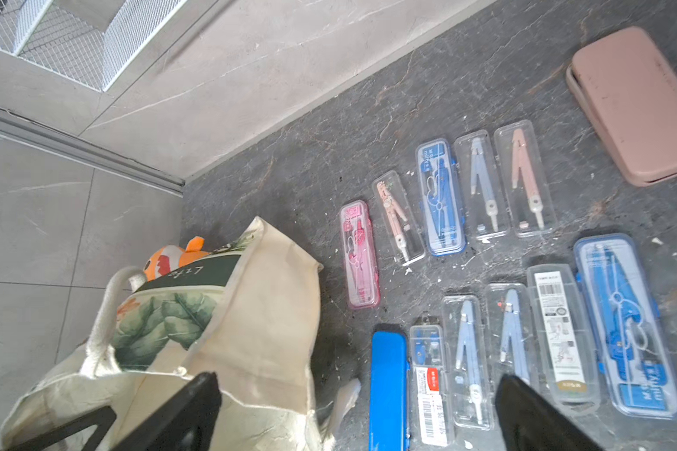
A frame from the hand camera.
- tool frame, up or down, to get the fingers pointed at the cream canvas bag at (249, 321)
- down
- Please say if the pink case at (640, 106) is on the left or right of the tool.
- right
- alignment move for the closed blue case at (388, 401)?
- 0.028 m right / 0.280 m down
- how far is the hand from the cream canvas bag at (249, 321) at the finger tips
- 0.259 m
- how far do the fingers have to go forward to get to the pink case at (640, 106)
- 0.276 m
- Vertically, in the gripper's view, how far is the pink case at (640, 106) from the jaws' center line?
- 0.051 m up
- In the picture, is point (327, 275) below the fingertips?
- no
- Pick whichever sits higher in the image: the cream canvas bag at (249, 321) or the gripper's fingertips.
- the cream canvas bag at (249, 321)
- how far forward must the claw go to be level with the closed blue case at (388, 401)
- 0.181 m
